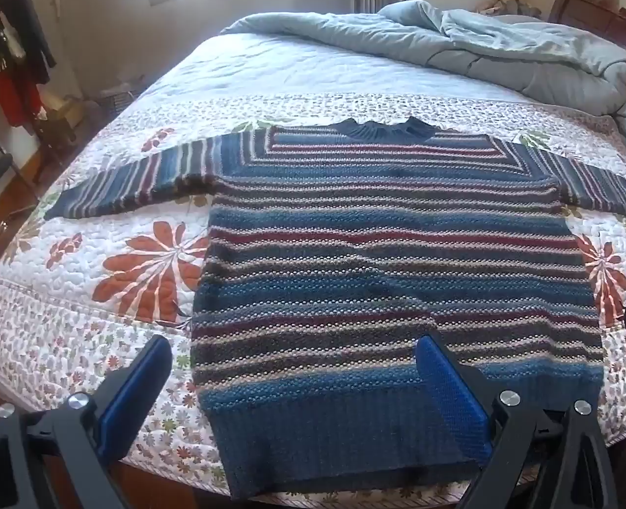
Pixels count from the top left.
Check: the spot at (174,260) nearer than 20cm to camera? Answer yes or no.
No.

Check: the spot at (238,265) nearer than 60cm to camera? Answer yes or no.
Yes.

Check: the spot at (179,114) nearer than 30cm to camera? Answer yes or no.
No.

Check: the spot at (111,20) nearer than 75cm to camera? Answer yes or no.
No.

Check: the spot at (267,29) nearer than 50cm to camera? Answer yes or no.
No.

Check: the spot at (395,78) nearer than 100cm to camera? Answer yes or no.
Yes.

